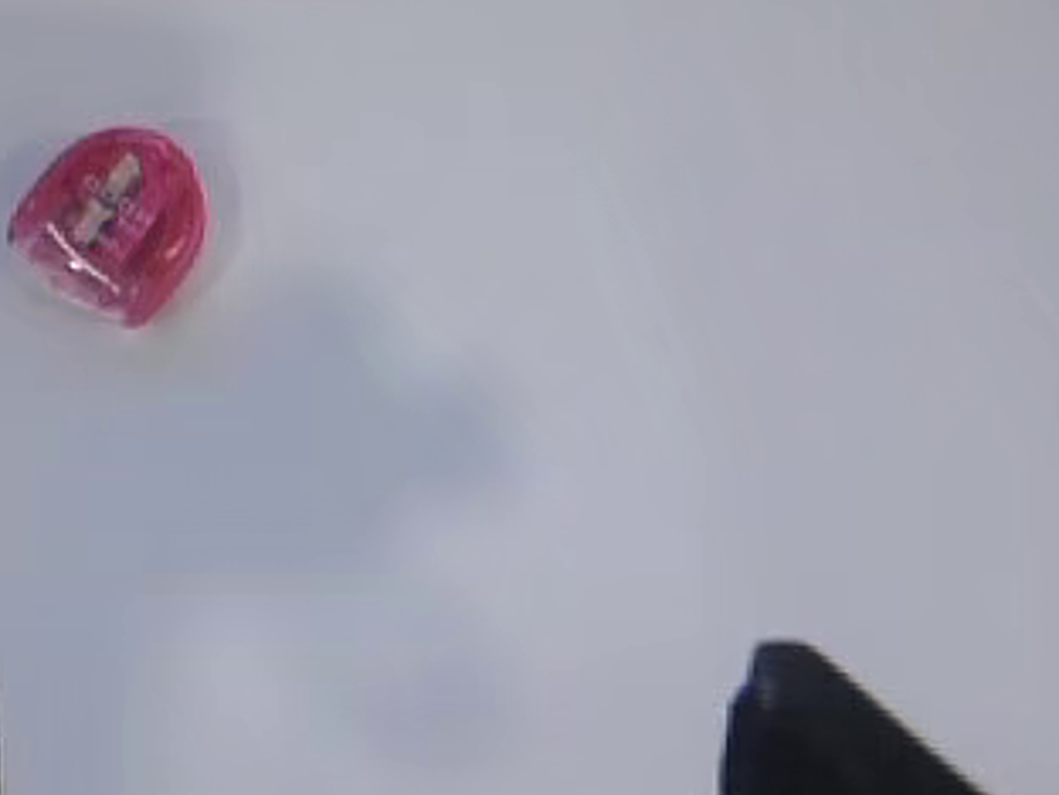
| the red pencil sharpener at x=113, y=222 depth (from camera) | 36 cm. |
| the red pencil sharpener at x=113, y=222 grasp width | 4 cm. |
